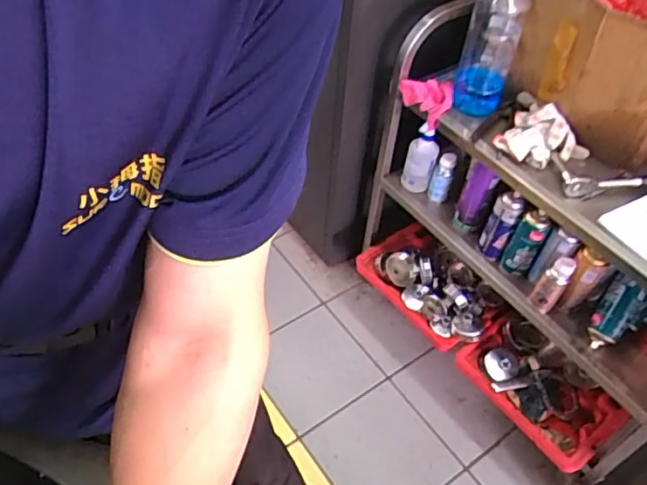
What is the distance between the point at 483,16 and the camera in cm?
113.4

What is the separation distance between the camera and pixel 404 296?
1.55 m

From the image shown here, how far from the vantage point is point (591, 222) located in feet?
3.55

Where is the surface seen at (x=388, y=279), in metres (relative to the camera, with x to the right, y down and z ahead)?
(0.176, 0.101, 1.580)

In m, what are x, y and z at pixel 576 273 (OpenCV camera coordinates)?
(0.515, 0.063, 1.184)

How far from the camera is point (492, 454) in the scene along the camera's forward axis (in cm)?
151.3

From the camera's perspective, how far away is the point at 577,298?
1.23 metres

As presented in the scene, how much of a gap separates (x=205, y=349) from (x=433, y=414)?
1332 mm

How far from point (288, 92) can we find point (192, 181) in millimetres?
67

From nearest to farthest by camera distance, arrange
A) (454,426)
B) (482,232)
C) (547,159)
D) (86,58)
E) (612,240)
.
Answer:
1. (86,58)
2. (612,240)
3. (547,159)
4. (482,232)
5. (454,426)

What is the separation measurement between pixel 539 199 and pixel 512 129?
0.517 ft

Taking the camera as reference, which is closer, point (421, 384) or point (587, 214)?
point (587, 214)

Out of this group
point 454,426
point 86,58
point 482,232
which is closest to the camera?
point 86,58

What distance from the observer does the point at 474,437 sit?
1.53 m

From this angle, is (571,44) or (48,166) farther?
(571,44)

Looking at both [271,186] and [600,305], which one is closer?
[271,186]

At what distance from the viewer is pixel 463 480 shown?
146.1cm

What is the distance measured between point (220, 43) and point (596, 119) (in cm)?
105.8

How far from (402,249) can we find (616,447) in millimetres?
700

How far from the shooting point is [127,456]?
1.242 ft

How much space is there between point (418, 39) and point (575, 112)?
0.36 m

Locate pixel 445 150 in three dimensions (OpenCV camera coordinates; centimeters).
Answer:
(30.6, -23.1, 145.4)

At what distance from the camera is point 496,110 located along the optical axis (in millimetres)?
1253
